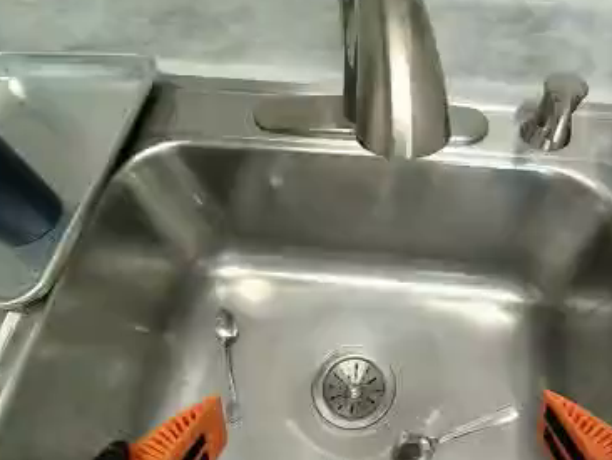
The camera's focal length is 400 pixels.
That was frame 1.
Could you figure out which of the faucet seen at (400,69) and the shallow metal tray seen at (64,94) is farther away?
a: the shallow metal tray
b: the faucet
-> a
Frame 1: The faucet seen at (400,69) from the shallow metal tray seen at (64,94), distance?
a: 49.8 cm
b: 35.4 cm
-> a
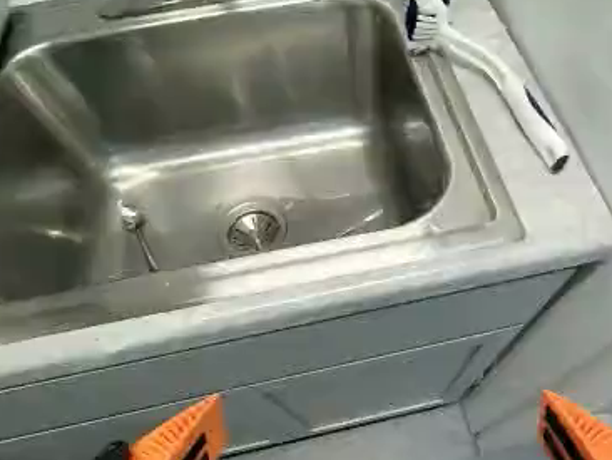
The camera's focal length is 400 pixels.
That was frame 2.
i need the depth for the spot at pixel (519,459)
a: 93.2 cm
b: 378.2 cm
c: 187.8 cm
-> a
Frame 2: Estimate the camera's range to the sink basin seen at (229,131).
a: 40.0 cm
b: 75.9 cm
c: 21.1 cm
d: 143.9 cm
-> b
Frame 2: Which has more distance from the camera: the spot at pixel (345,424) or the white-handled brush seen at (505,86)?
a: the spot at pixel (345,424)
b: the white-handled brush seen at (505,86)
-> a
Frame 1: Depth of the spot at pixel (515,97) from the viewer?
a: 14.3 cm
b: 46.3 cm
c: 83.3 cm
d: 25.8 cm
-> b
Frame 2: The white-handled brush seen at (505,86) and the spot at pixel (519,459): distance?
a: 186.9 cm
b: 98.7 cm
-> b
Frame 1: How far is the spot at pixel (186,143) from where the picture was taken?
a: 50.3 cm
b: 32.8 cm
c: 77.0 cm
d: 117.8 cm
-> a
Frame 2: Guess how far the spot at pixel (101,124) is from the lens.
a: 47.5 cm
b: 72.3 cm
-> b
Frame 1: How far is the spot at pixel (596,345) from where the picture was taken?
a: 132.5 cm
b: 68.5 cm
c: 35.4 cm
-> c
